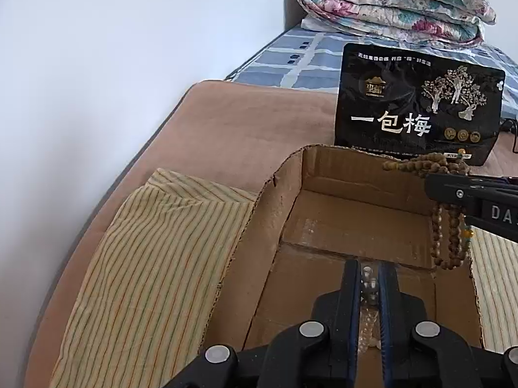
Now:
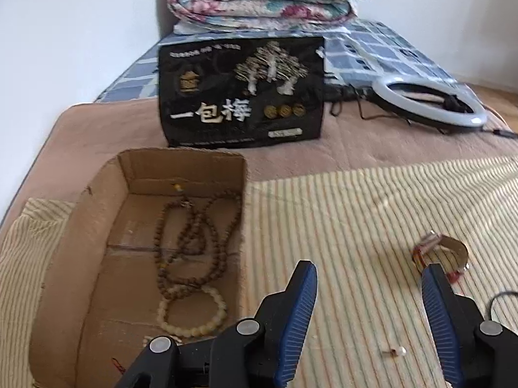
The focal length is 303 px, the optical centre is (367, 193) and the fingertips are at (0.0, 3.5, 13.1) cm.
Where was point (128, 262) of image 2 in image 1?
[309, 264]
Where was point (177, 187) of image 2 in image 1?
[363, 192]
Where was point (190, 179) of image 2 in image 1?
[381, 188]
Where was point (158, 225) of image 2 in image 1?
[342, 229]
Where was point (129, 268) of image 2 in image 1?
[310, 271]
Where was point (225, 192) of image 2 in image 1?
[415, 207]
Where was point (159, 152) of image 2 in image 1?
[353, 154]
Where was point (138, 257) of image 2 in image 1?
[322, 260]
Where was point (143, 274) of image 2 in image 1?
[329, 280]
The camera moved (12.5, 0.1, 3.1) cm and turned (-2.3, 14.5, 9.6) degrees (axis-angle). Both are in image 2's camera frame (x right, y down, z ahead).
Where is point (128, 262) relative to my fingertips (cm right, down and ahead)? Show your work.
Same point in image 1: (309, 264)
Lens distortion: too large to triangulate
Depth: about 22.0 cm
Right of the camera: about -23.3 cm
Down from the camera: about 6.8 cm
Offset = (right, down, depth) - fingertips = (-23.3, 6.8, 22.0) - (0.0, 3.5, 13.1) = (-23.3, 3.3, 8.9) cm
Between the fingers? no
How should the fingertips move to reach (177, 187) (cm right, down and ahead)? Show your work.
Same point in image 1: (363, 192)
Lens distortion: too large to triangulate
Depth: about 26.9 cm
Right of the camera: about -19.6 cm
Down from the camera: about -0.6 cm
Offset = (right, down, depth) - fingertips = (-19.6, -0.6, 26.9) - (0.0, 3.5, 13.1) = (-19.6, -4.1, 13.8) cm
Between the fingers? no
